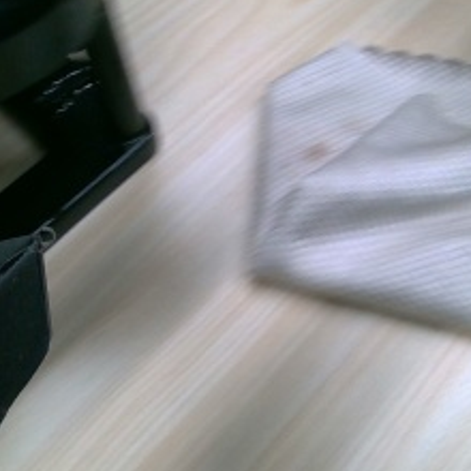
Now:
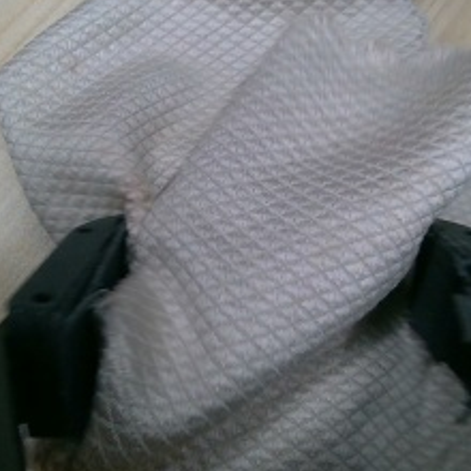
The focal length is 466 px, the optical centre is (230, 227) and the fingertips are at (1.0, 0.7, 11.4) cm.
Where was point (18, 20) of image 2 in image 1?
[265, 54]
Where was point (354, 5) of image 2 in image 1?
[460, 79]
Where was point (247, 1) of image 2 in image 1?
[399, 68]
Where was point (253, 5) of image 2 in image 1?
[402, 71]
